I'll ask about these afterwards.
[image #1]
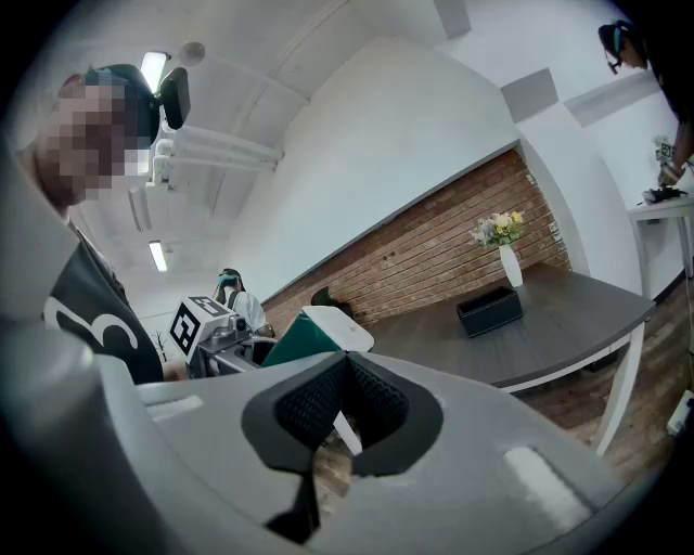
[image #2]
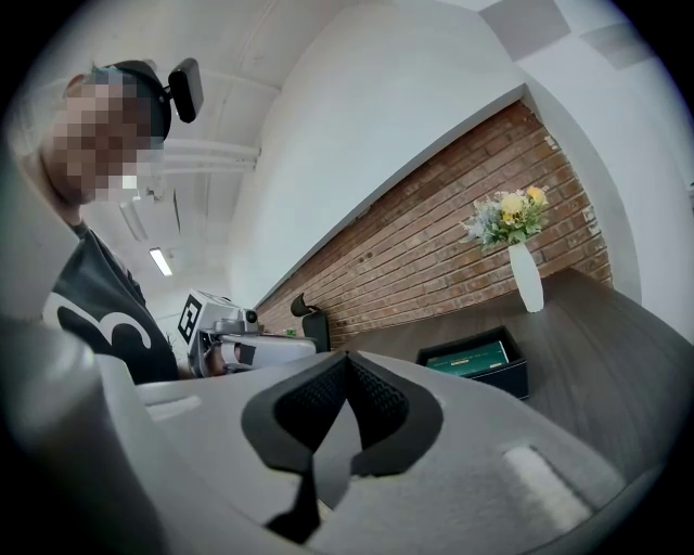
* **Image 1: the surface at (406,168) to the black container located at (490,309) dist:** 33.2 inches.
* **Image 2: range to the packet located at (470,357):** 9.8 inches.
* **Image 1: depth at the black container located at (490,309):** 16.1 inches.
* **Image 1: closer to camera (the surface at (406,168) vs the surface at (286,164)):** The surface at (406,168).
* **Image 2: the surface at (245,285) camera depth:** 84.7 inches.
